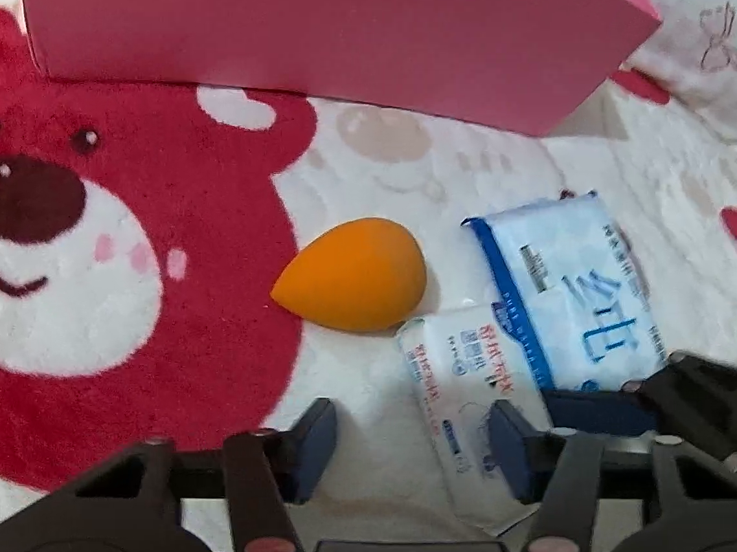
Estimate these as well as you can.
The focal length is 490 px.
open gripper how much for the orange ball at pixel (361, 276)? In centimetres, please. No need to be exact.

Around 4 centimetres

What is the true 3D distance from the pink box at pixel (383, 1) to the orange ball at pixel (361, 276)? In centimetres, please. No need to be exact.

Around 11 centimetres

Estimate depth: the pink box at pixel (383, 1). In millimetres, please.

Around 169 millimetres

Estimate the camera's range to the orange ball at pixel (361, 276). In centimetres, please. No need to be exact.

Around 16 centimetres

